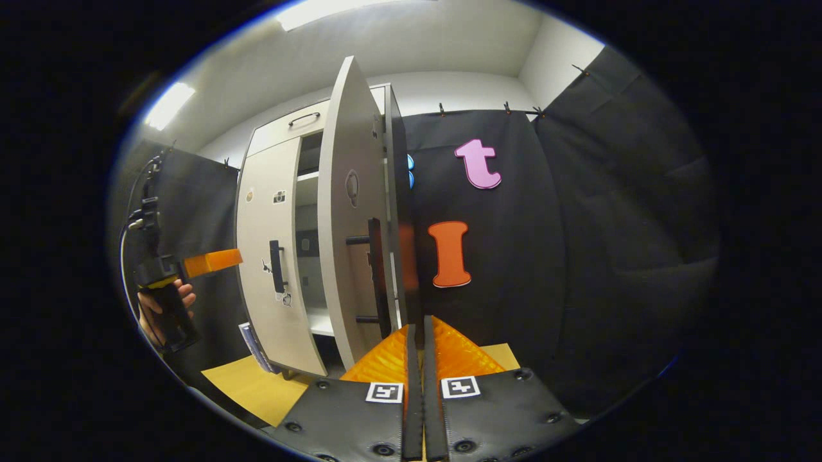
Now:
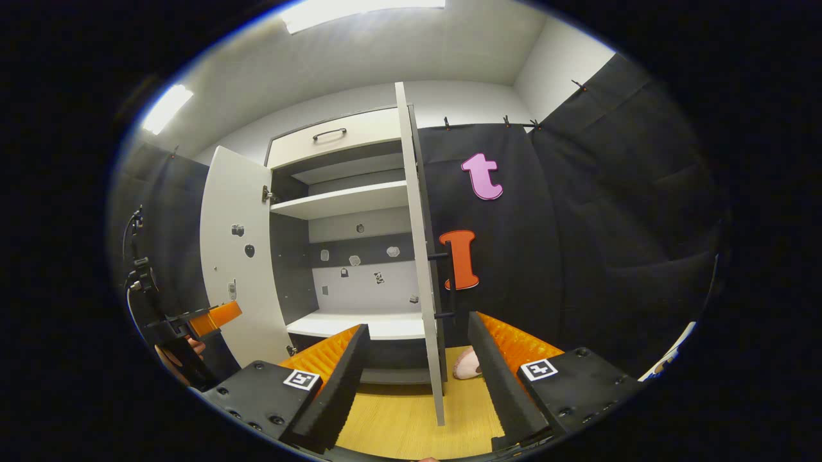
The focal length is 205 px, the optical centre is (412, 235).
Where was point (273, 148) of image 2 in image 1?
[255, 137]
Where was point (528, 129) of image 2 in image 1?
[531, 117]
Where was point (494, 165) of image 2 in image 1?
[492, 152]
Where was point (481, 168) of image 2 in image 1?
[477, 155]
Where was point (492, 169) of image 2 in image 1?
[490, 156]
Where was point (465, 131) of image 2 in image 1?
[462, 117]
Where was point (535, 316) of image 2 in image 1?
[533, 320]
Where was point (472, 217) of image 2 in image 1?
[466, 208]
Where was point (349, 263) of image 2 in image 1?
hidden
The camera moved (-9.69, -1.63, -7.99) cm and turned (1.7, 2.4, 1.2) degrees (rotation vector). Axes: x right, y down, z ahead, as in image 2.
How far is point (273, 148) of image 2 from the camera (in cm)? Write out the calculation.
Match in image 1: (255, 137)
Lens distortion: too large to triangulate
Depth by eye: about 57.6 cm
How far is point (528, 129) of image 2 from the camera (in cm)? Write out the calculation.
Match in image 1: (531, 117)
Lens distortion: too large to triangulate
Depth by eye: about 99.4 cm
